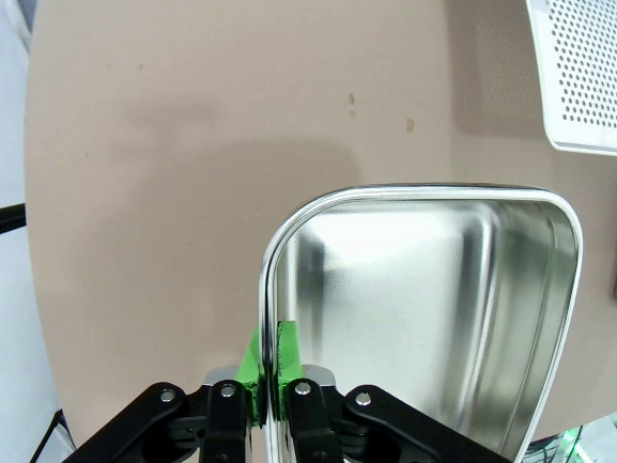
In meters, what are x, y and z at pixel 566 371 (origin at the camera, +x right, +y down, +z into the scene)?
(0.350, 0.183, 0.419)

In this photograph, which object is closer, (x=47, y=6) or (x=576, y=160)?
(x=47, y=6)

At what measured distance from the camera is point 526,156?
35.6 cm

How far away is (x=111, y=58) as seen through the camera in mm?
299

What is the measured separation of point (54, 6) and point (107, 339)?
0.347 meters

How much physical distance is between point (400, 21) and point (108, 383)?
0.472 metres

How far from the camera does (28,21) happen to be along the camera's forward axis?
100.7 centimetres

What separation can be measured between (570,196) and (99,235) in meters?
0.497

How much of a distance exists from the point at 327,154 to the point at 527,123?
0.216 meters

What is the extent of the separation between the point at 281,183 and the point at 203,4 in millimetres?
180

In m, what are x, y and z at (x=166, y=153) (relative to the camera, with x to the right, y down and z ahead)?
(-0.125, -0.070, 0.323)

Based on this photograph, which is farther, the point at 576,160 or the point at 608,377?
the point at 608,377

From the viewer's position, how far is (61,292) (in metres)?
0.336

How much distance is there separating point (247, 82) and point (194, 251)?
0.520 ft

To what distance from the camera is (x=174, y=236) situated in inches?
13.30

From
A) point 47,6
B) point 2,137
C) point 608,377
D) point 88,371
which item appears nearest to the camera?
point 47,6

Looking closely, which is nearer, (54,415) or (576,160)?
(576,160)

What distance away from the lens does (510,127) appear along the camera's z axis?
348 millimetres

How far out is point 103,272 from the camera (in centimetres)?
33.7

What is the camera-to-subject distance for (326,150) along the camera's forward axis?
0.336 metres

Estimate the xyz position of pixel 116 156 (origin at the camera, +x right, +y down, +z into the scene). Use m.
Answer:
(-0.173, -0.069, 0.318)

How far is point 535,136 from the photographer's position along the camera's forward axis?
13.88 inches

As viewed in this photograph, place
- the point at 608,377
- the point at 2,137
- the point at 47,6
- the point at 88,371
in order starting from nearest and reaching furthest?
the point at 47,6 < the point at 88,371 < the point at 608,377 < the point at 2,137
